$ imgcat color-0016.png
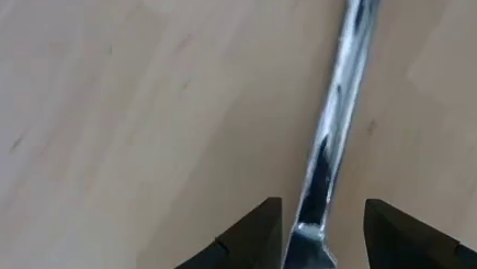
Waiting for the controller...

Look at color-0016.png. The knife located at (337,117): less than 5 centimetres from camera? no
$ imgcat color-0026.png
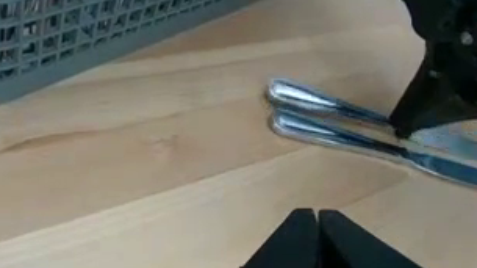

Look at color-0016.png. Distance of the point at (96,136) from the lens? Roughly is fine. 13 centimetres
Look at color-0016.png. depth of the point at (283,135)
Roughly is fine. 12 centimetres
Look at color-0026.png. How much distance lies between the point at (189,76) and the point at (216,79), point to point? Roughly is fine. 2 centimetres
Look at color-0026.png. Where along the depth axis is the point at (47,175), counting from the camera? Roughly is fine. 26 centimetres
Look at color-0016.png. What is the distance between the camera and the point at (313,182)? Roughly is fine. 12 centimetres
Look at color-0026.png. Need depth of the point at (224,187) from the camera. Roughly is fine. 30 centimetres
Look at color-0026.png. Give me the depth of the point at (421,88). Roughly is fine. 35 centimetres
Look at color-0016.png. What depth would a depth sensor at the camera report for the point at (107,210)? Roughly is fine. 12 centimetres
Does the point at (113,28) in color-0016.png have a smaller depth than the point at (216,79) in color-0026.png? yes
